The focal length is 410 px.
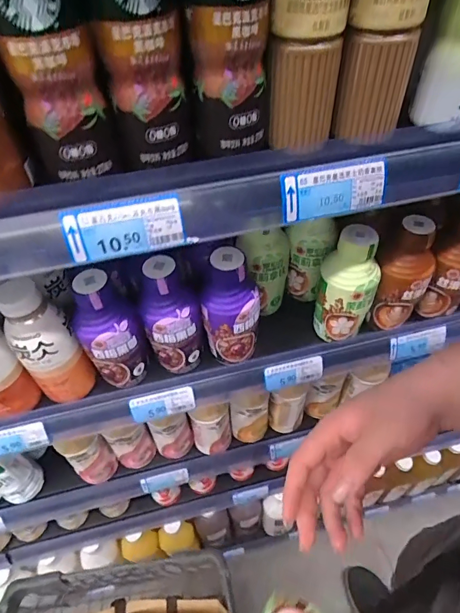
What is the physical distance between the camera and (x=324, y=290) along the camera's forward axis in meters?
0.47

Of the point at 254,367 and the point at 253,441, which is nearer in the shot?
the point at 254,367

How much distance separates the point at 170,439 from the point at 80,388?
8.66 inches

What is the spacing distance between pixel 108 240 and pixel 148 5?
0.476 feet

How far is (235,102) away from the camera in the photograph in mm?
268

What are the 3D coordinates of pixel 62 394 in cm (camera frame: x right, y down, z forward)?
(-19.5, 10.3, 47.4)

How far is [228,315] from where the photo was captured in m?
0.43

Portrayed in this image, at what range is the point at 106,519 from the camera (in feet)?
2.87

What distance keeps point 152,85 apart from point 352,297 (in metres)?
0.30

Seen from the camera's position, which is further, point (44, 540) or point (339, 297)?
point (44, 540)

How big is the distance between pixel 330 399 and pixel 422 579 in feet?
1.16

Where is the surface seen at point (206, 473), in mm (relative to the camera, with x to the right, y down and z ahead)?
(-43, 303, 735)

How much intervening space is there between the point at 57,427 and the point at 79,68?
0.40 m

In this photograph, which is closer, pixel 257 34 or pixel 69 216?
pixel 257 34

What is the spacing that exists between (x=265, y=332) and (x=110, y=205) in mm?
361

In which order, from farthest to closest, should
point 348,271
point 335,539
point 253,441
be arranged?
point 253,441 > point 348,271 > point 335,539

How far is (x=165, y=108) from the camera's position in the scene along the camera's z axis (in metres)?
0.26

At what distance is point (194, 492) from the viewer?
89.7cm

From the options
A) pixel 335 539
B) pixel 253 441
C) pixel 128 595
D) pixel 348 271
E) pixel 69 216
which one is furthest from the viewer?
pixel 128 595

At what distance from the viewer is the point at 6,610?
596 millimetres

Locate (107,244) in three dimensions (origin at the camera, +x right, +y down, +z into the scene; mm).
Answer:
(-90, -45, 298)

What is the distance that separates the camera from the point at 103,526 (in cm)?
87.5

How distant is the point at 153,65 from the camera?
0.24m
